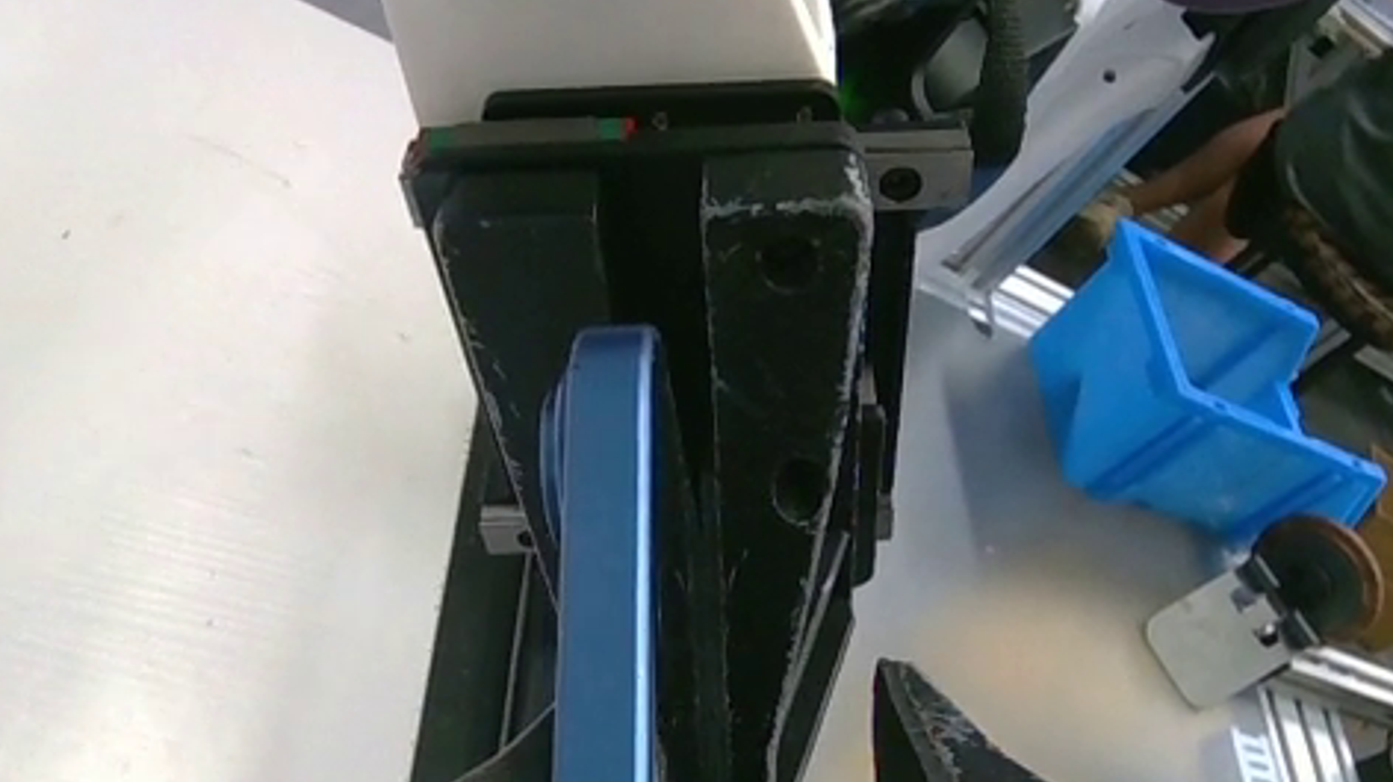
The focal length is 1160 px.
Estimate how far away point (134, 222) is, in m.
0.495
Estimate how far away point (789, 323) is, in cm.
15.1
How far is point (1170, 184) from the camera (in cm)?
234.3
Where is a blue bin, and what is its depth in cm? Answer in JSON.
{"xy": [1170, 358], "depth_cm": 69.7}
